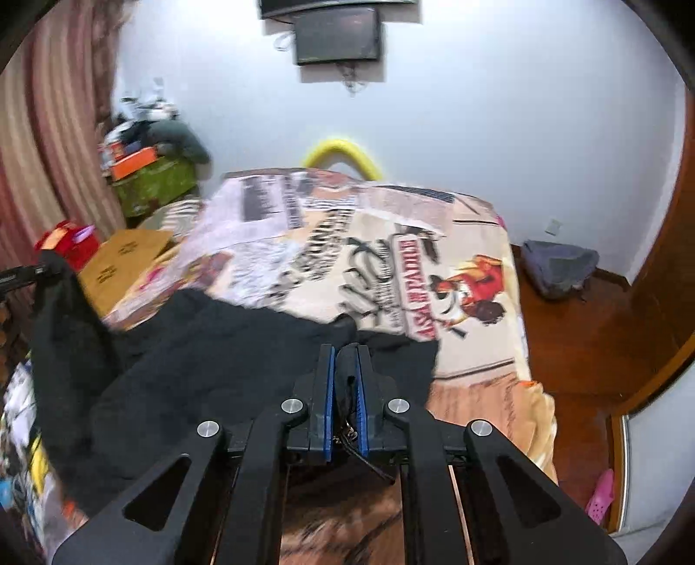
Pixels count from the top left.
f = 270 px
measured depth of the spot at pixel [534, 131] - 88.4 centimetres.
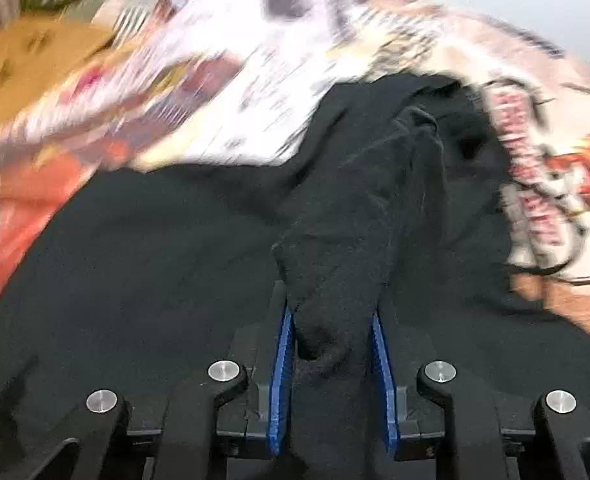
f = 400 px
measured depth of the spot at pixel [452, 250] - 29.8 centimetres.
